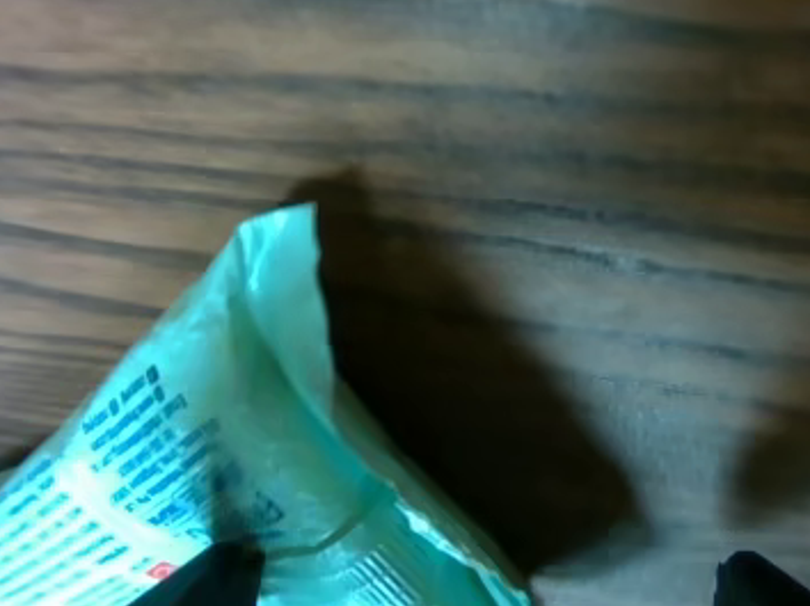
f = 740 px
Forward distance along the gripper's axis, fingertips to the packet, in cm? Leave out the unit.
0.5
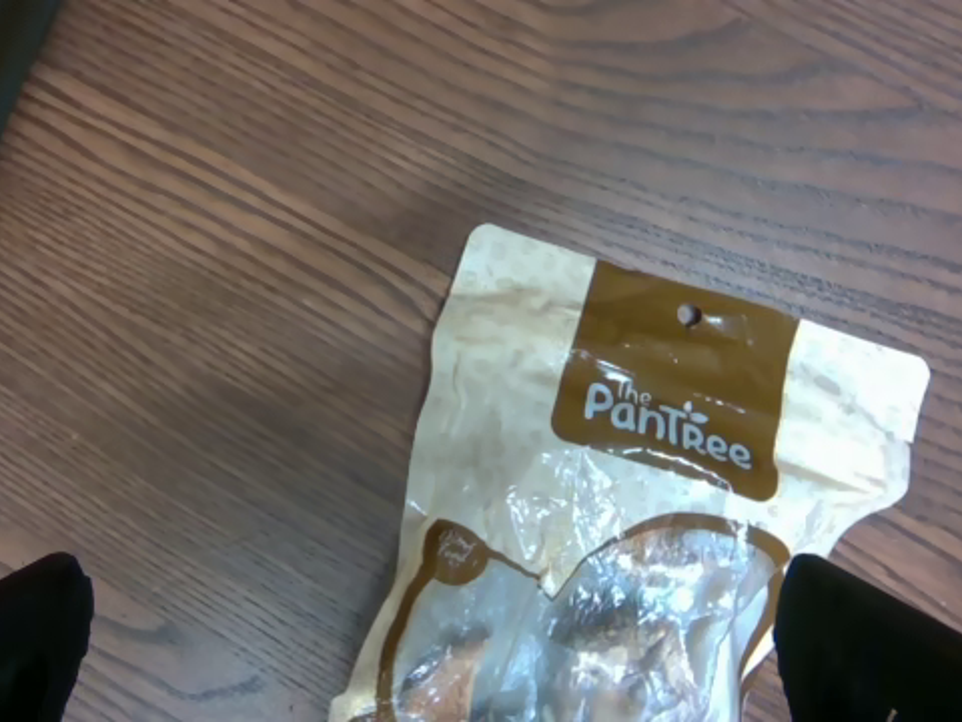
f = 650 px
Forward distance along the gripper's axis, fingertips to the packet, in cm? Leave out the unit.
9.7
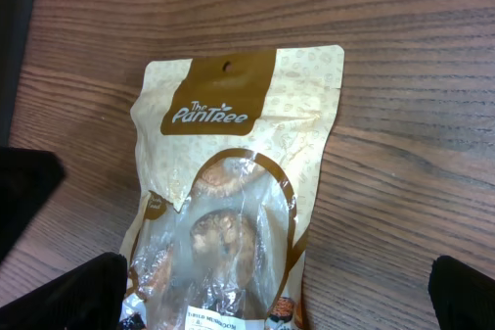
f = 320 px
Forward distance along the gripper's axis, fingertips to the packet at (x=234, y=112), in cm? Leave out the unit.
11.7
